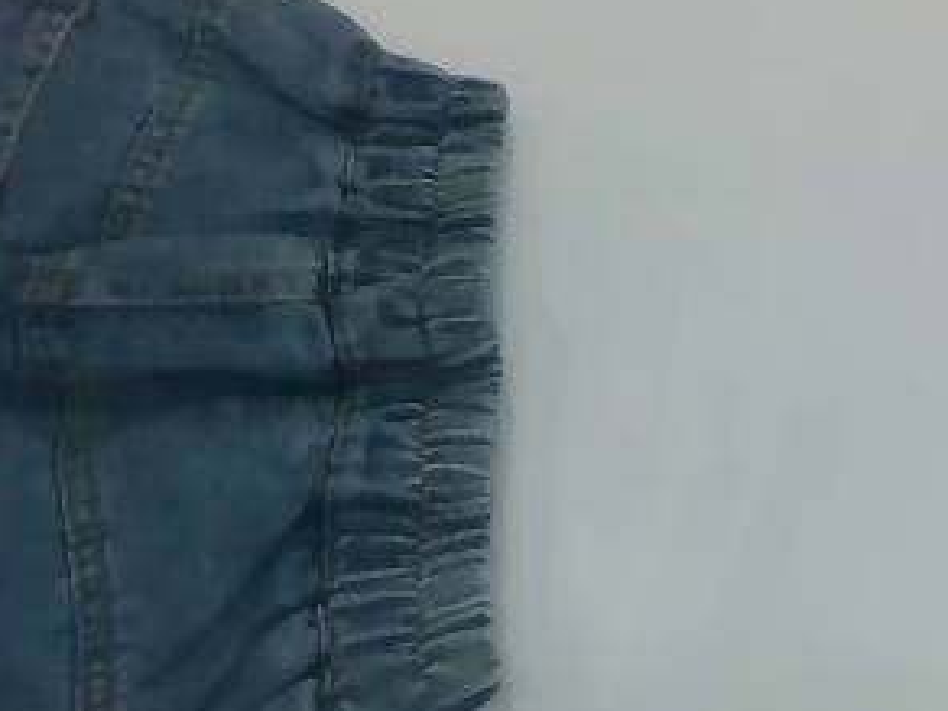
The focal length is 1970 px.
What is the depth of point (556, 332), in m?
0.517
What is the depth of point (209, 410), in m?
0.491
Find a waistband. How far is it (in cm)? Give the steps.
Pixel: (410, 287)
Edge pixels: (338, 403), (494, 405)
Size in pixels = √((494 - 338)² + (405 - 403)²) = 156 px
Actual size ≈ 3.9 cm
Distance from the camera = focal length × actual size / size in pixels = 1970 × 3.9 / 156 = 49.2 cm
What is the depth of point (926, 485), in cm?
49.2
